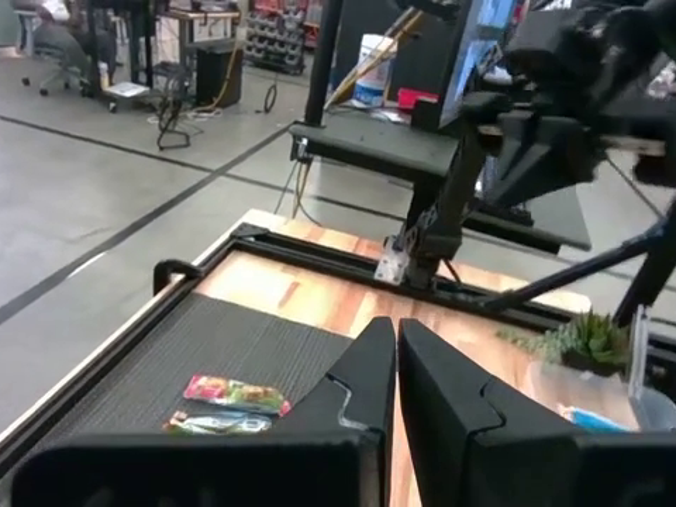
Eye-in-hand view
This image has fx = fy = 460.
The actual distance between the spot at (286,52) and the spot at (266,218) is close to 150.4 inches.
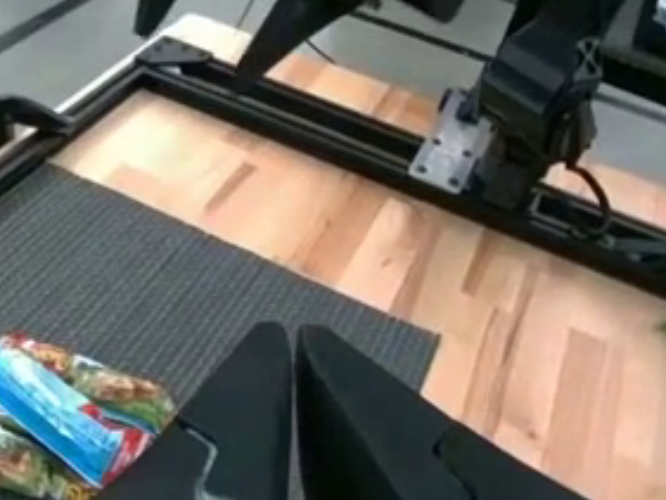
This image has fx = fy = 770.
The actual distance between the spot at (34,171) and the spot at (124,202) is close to 3.3 inches.
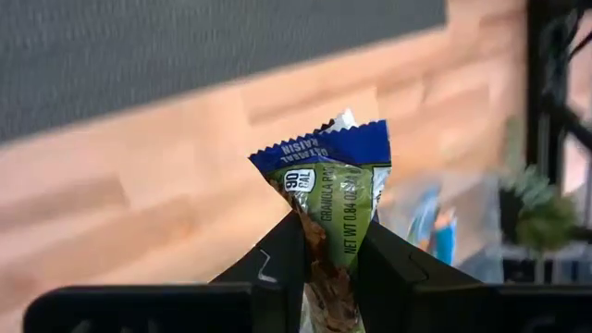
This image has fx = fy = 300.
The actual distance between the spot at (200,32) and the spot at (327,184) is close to 9.4 inches.
